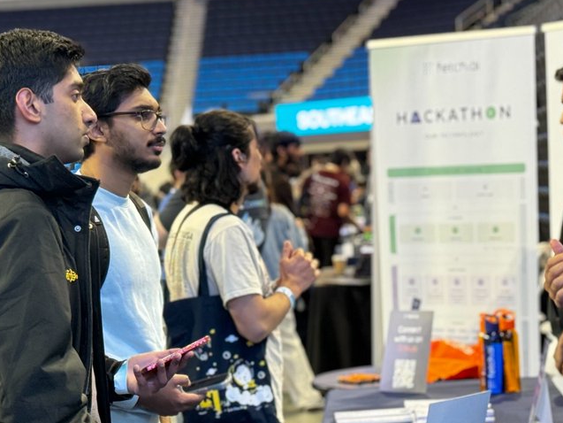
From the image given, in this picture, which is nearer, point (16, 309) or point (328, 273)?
point (16, 309)

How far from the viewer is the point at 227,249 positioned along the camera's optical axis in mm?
2682

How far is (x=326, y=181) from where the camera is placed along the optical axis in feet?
28.5

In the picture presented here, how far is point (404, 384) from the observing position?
339 centimetres

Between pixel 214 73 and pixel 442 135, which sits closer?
pixel 442 135

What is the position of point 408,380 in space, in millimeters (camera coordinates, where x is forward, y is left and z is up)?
(3387, -389, -514)

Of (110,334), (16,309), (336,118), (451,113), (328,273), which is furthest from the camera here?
(336,118)

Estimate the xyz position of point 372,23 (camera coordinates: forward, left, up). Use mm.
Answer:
(20363, -1676, 3456)

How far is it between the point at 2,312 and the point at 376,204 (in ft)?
10.3

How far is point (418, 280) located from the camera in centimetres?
453

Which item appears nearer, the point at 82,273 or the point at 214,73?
the point at 82,273

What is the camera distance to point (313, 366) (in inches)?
257

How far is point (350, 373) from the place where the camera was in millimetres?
3794

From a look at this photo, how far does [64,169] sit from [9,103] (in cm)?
18

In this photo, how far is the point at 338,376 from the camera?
12.4 ft

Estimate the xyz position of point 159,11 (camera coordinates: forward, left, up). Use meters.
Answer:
(21.09, 2.32, 3.81)

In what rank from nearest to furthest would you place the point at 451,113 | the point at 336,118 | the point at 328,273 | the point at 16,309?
1. the point at 16,309
2. the point at 451,113
3. the point at 328,273
4. the point at 336,118

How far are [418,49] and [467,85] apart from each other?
0.25 m

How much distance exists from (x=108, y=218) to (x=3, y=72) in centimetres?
49

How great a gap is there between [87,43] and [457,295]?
16.2 meters

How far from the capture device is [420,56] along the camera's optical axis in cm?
455

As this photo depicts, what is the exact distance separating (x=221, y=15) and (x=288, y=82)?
2.58 metres

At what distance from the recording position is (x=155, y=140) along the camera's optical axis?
7.53ft
